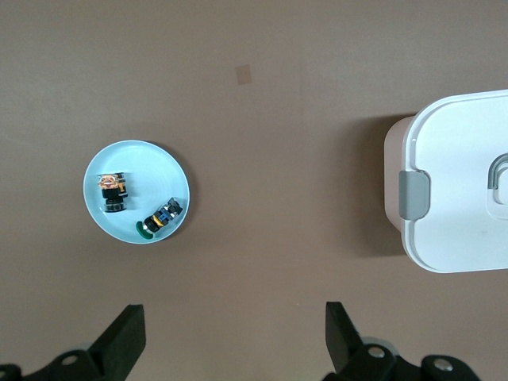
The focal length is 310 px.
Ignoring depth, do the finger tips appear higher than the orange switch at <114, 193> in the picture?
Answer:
No
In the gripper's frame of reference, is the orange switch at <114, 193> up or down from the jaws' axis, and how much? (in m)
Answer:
Up 0.032 m
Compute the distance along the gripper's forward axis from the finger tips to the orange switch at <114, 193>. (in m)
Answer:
0.359 m
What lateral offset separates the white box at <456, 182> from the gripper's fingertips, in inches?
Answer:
Right 10.5 in
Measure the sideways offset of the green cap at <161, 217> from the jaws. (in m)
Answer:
Left 0.152 m
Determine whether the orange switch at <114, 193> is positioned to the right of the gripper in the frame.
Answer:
No
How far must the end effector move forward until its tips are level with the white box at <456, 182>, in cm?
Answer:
23.4 cm
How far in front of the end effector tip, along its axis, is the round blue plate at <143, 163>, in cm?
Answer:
38.1 cm
